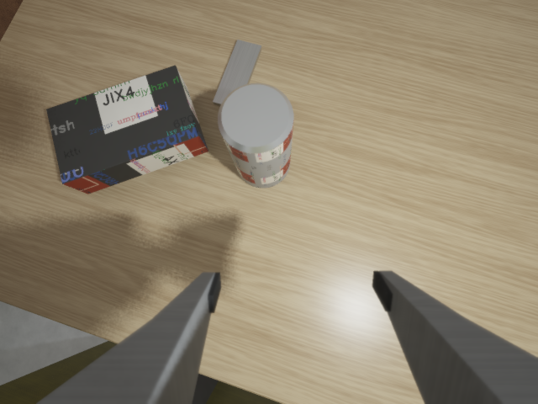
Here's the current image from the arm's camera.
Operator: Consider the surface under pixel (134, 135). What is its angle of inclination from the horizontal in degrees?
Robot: 0°
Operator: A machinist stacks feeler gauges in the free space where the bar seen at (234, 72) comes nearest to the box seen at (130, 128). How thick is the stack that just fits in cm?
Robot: 2.6 centimeters
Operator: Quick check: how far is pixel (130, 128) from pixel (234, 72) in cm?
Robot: 15.1 centimeters
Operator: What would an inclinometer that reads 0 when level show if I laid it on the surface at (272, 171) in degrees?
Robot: 90°
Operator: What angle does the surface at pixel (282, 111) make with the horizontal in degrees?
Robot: 0°
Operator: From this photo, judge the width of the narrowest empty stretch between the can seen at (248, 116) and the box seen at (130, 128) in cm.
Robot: 3.8 centimeters
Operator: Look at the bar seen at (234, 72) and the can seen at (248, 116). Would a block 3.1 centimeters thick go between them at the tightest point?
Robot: yes
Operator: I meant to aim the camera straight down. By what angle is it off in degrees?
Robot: 13°
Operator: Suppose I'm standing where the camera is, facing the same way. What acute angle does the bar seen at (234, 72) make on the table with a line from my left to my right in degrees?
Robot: 72°
